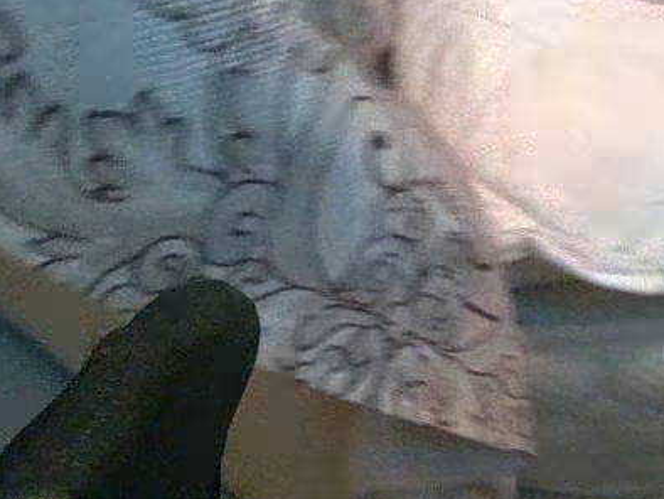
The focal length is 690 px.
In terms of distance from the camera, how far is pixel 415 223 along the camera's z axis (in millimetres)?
235

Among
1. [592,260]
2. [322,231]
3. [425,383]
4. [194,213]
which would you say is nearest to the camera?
[194,213]

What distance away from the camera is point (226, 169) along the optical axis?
0.171 m

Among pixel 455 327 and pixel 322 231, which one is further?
pixel 455 327

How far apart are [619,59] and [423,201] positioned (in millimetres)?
195

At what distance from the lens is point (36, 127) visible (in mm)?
141

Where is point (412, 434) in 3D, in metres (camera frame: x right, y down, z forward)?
(0.033, 0.076, 0.280)

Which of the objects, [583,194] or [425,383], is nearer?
[425,383]

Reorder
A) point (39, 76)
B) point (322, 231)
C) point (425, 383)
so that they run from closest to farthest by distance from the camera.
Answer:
1. point (39, 76)
2. point (322, 231)
3. point (425, 383)

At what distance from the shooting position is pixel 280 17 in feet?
0.594

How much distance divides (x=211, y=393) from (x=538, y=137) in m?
0.300

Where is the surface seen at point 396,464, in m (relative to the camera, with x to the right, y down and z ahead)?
(0.029, 0.095, 0.301)

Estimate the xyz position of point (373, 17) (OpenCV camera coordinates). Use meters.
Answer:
(0.022, -0.121, 0.367)

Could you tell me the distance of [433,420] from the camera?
25.1cm

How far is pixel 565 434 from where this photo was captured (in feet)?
1.405

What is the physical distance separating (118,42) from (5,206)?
0.130 feet

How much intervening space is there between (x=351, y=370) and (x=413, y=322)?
1.29 inches

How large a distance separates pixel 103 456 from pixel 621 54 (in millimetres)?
370

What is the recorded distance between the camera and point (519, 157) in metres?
0.346

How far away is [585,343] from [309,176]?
0.757ft

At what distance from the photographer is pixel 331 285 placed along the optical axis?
207 millimetres

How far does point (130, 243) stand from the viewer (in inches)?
6.26

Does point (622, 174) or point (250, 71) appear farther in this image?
point (622, 174)
